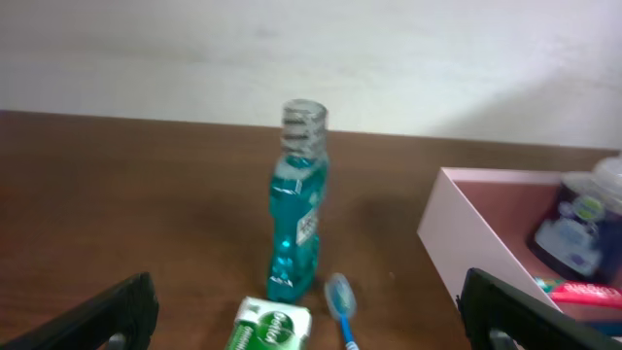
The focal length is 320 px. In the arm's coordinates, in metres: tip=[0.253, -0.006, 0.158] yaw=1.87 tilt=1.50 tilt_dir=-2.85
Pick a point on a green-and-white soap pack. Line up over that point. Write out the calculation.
Green-and-white soap pack: pixel (273, 324)
Going straight down, the gripper lands: below the picture
Offset right in the picture ≈ -0.015 m
Offset up in the picture ≈ 0.080 m
Picture right, in the arm's axes = (cos(yaw), sin(yaw)) = (cos(1.87), sin(1.87)) = (-0.295, 0.956)
Picture up, in the arm's axes = (-sin(yaw), cos(yaw)) = (-0.956, -0.295)
Move = offset right × picture right + offset up × picture up = -0.015 × (-0.295, 0.956) + 0.080 × (-0.956, -0.295) = (-0.072, -0.038) m
Goal = tip + move = (0.253, -0.006) + (-0.072, -0.038) = (0.181, -0.044) m
Distance to move = √((-0.072)² + (-0.038)²) = 0.081 m
Lined up to begin with (within 0.02 m)? 0.081 ≥ 0.02, so no
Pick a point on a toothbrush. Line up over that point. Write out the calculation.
Toothbrush: pixel (337, 291)
Going straight down, the gripper lands: below the picture
Offset right in the picture ≈ 0.037 m
Offset up in the picture ≈ 0.124 m
Picture right, in the arm's axes = (cos(yaw), sin(yaw)) = (cos(1.87), sin(1.87)) = (-0.295, 0.956)
Picture up, in the arm's axes = (-sin(yaw), cos(yaw)) = (-0.956, -0.295)
Move = offset right × picture right + offset up × picture up = 0.037 × (-0.295, 0.956) + 0.124 × (-0.956, -0.295) = (-0.129, -0.001) m
Goal = tip + move = (0.253, -0.006) + (-0.129, -0.001) = (0.124, -0.007) m
Distance to move = √((-0.129)² + (-0.001)²) = 0.129 m
Lined up to begin with (within 0.02 m)? 0.129 ≥ 0.02, so no
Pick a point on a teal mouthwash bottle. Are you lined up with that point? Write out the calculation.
Teal mouthwash bottle: pixel (301, 171)
Going straight down, the gripper lands: below the picture
Offset right in the picture ≈ -0.004 m
Offset up in the picture ≈ 0.130 m
Picture right, in the arm's axes = (cos(yaw), sin(yaw)) = (cos(1.87), sin(1.87)) = (-0.295, 0.956)
Picture up, in the arm's axes = (-sin(yaw), cos(yaw)) = (-0.956, -0.295)
Move = offset right × picture right + offset up × picture up = -0.004 × (-0.295, 0.956) + 0.130 × (-0.956, -0.295) = (-0.123, -0.042) m
Goal = tip + move = (0.253, -0.006) + (-0.123, -0.042) = (0.130, -0.048) m
Distance to move = √((-0.123)² + (-0.042)²) = 0.130 m
Lined up (within 0.02 m)? 0.130 ≥ 0.02, so no
